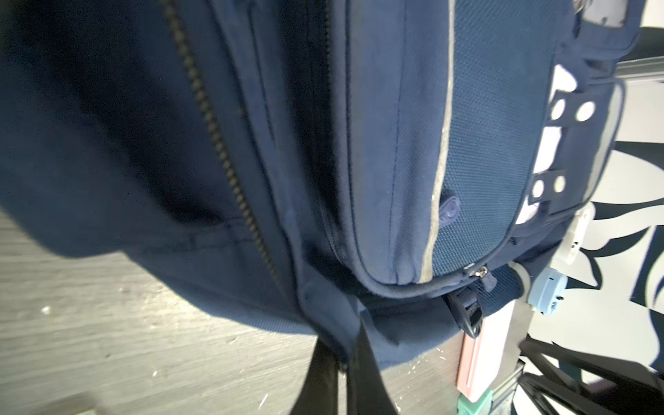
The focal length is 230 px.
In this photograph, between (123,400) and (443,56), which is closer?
(443,56)

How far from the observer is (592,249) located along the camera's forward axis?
22.15 inches

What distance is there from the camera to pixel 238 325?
0.483 feet

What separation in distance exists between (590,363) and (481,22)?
0.271 metres

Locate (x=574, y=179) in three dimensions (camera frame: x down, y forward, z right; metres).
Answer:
(-0.018, 0.228, 0.230)

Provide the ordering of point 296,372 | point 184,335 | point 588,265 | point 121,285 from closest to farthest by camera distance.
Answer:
point 121,285 → point 184,335 → point 296,372 → point 588,265

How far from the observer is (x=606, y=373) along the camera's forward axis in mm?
192

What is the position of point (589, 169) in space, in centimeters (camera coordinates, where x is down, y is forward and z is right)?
(-2.8, 23.4, 25.1)

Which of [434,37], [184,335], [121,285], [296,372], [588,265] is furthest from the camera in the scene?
[588,265]

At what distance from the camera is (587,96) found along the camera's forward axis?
0.616ft

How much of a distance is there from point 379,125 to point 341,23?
0.095 feet

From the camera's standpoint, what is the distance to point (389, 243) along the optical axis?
100 mm

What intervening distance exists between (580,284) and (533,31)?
28.40 inches

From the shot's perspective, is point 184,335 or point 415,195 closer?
point 415,195

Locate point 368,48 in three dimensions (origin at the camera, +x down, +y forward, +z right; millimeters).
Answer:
(-40, 66, 8)

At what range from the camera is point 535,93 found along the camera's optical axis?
5.43 inches

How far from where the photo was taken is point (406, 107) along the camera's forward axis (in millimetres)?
79

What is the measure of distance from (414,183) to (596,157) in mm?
265

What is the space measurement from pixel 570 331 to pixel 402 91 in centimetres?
81.9

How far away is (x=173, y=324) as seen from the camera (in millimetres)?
126

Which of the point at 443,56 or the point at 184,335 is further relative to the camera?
the point at 184,335

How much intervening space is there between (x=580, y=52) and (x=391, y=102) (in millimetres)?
195

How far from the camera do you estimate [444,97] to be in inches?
3.33
